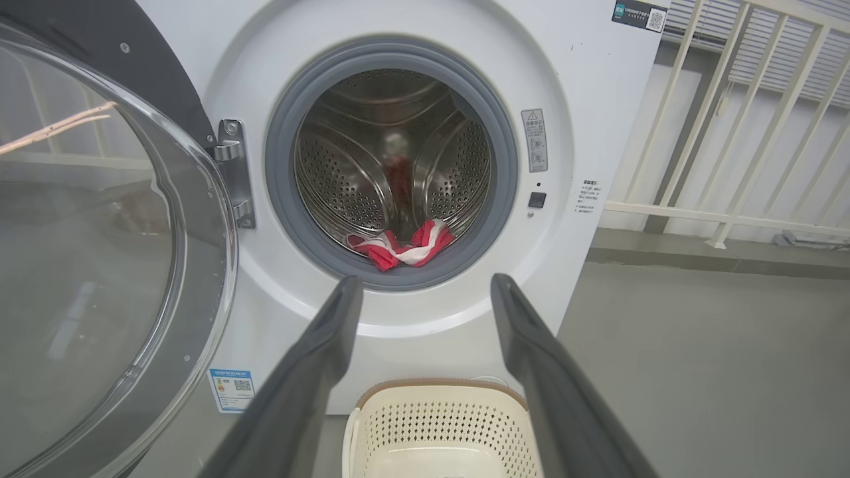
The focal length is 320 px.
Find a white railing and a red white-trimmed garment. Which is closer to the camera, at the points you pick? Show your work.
White railing: at (694, 213), depth ≈ 153.9 cm
Red white-trimmed garment: at (432, 238), depth ≈ 55.9 cm
Comparison: 55.9 < 153.9
Closer to the camera: red white-trimmed garment
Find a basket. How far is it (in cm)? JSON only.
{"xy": [432, 429], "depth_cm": 60.4}
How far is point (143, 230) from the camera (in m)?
0.292
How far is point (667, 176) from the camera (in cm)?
154.4
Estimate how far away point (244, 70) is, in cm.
36.8
